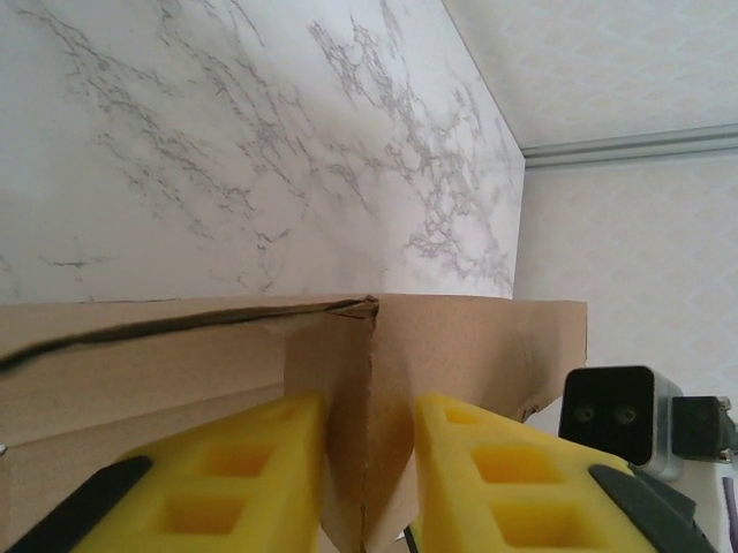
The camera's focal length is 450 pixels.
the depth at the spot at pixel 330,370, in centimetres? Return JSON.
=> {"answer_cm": 9.2}
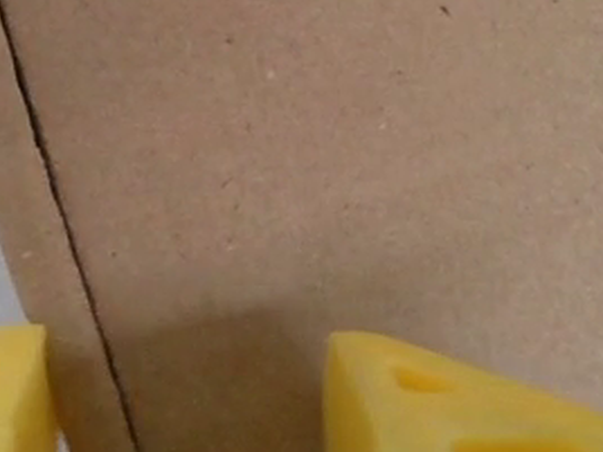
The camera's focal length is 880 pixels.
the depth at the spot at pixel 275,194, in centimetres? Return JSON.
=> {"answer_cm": 9.7}
